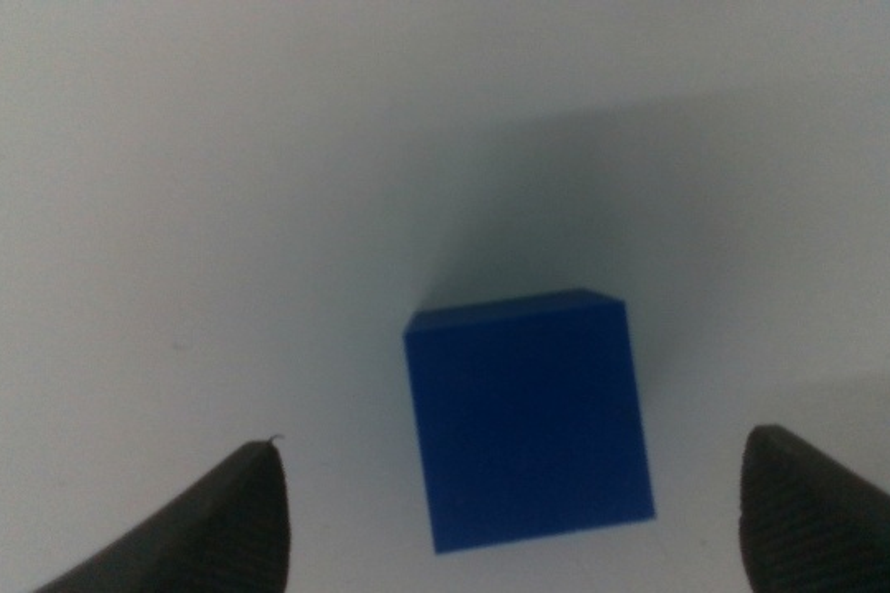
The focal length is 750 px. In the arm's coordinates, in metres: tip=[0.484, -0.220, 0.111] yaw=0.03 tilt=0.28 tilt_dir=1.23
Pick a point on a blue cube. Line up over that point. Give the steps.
Blue cube: pixel (528, 417)
Where the gripper would land: (490, 428)
Offset right in the image: about 0.008 m
Offset up in the image: about 0.002 m
Image right, in the arm's axes = (cos(yaw), sin(yaw)) = (cos(0.03), sin(0.03)) = (1.000, 0.030)
Image up, in the arm's axes = (-sin(yaw), cos(yaw)) = (-0.030, 1.000)
Move = offset right * image right + offset up * image up = 0.008 * (1.000, 0.030) + 0.002 * (-0.030, 1.000) = (0.008, 0.002) m
New position = tip + move = (0.484, -0.220) + (0.008, 0.002) = (0.492, -0.218) m
Distance to move = sqrt(0.008^2 + 0.002^2) = 0.008 m
Already lined up (within 0.02 m)? 0.008 < 0.02, so yes
